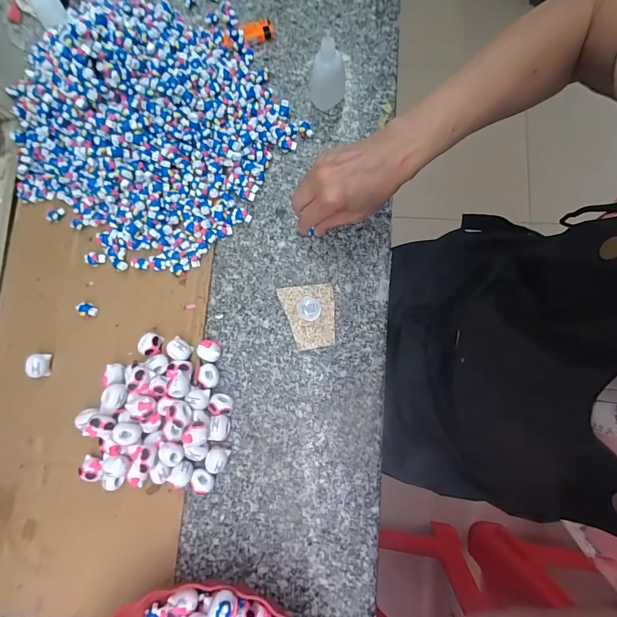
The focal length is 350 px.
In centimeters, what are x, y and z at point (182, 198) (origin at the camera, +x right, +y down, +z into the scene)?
(-15.0, -13.1, 41.0)

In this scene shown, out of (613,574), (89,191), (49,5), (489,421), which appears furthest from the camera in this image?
(49,5)

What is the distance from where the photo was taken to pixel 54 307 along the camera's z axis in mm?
403

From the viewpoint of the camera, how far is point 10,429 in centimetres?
38.2

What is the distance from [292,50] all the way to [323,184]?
273 millimetres

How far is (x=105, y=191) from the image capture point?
39.1cm

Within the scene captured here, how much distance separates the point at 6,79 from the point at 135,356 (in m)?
0.368

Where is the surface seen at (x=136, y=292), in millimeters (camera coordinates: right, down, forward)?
(-200, -19, 402)

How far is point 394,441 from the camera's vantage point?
46.7 cm

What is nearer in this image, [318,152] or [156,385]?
[156,385]

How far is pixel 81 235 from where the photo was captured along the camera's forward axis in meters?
0.417

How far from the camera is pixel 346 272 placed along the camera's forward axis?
0.401 meters

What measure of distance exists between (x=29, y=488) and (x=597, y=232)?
22.53 inches

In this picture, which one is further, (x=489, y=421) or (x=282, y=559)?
(x=282, y=559)

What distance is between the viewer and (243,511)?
1.192 feet

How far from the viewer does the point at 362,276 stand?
1.313ft

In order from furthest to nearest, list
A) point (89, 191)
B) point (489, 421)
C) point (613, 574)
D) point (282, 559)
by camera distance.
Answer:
point (89, 191) → point (282, 559) → point (489, 421) → point (613, 574)

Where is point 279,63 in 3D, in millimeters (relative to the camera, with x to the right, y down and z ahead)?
(-38, -324, 457)

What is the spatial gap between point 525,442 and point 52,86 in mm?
597

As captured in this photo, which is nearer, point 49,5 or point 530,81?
point 530,81

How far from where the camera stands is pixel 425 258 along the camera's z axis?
49.6 centimetres

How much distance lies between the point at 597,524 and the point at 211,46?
1.976ft

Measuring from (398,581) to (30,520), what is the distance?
1.146 metres
